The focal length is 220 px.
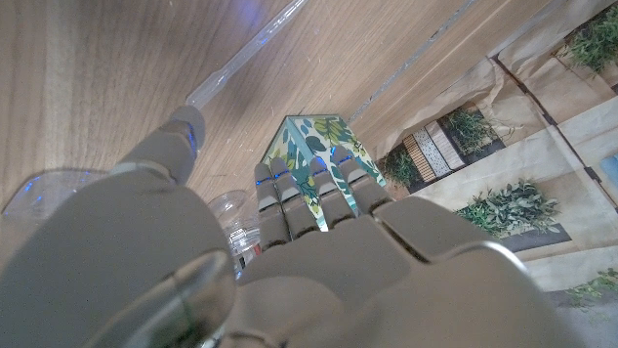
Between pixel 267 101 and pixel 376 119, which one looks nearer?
pixel 267 101

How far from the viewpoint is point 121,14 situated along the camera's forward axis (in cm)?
12.3

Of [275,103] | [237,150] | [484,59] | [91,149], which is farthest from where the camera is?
[484,59]

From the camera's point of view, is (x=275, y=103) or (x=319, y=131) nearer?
(x=275, y=103)

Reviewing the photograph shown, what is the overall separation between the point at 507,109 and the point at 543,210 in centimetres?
19.2

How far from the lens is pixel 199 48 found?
159 millimetres

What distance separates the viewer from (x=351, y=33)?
0.742 ft

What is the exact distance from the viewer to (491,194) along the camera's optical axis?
1.571 ft

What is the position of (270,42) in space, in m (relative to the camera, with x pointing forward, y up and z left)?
(0.186, 0.102, 0.033)

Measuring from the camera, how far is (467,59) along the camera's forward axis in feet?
1.46

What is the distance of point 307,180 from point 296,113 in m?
0.09

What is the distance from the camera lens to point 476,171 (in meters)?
0.49

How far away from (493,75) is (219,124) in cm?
56.6

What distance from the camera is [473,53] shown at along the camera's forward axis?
1.437ft

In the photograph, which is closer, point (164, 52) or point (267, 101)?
point (164, 52)

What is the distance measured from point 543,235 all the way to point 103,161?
2.285ft

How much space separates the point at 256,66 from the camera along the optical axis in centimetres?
19.9

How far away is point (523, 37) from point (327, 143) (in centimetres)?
48.5

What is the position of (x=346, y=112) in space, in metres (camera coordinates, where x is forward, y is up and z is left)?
(0.363, 0.092, -0.060)

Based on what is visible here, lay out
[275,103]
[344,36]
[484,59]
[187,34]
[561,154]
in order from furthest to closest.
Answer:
[484,59] → [561,154] → [275,103] → [344,36] → [187,34]

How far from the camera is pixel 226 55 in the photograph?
0.573ft

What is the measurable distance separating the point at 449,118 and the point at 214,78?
0.53 meters

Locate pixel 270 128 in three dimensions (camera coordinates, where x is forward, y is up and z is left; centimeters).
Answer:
(28.8, 5.5, 5.1)
